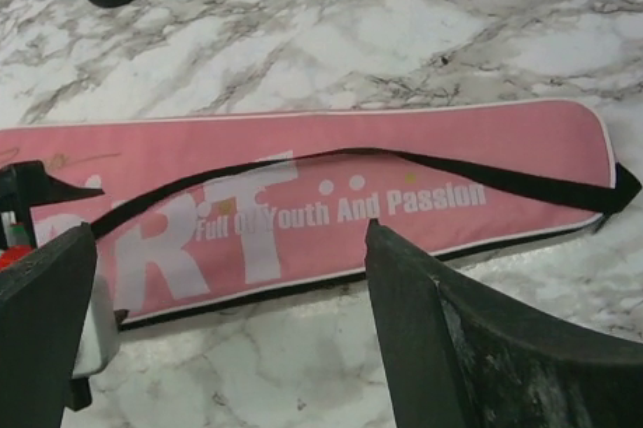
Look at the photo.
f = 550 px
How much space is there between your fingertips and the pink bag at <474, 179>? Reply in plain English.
Distance from the fingertips to the pink bag at <474, 179>: 11.6 inches.
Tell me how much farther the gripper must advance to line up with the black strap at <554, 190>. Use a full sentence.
Only counting the approach direction, the black strap at <554, 190> is forward of the fingertip plane by 5.8 inches.
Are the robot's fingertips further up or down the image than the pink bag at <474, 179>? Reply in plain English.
In the image, the robot's fingertips appear further down.
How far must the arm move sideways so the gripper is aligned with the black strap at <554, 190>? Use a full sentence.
The horizontal offset in the image from the tool tip to the black strap at <554, 190> is 8.5 inches right.
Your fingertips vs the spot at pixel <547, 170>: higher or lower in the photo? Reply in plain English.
In the photo, the fingertips appear lower than the spot at pixel <547, 170>.
